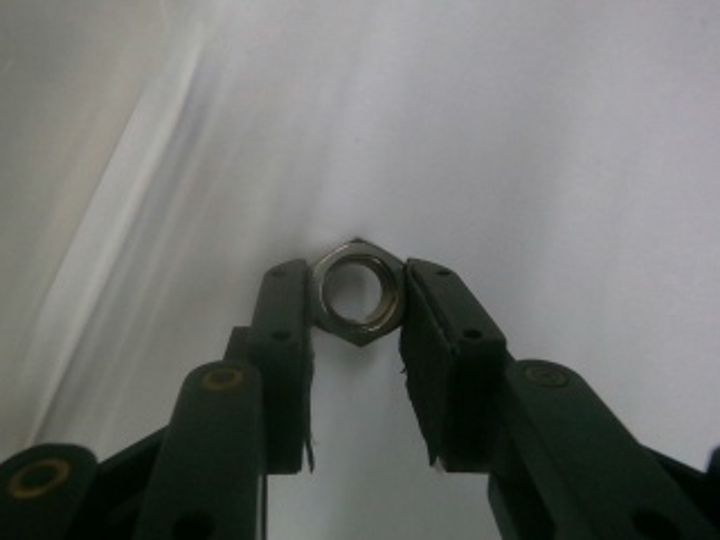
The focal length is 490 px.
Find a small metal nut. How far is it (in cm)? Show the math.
Position in the image: (358, 253)
Edge pixels: (357, 239), (357, 343)
Size in the image = 343 - 239 = 104 px
Physical size ~ 2.0 cm
Distance from the camera = focal length * physical size / size in the image = 490 * 2.0 / 104 = 9.4 cm
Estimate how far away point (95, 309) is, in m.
0.113
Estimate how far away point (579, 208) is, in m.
0.130
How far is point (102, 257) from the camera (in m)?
0.113
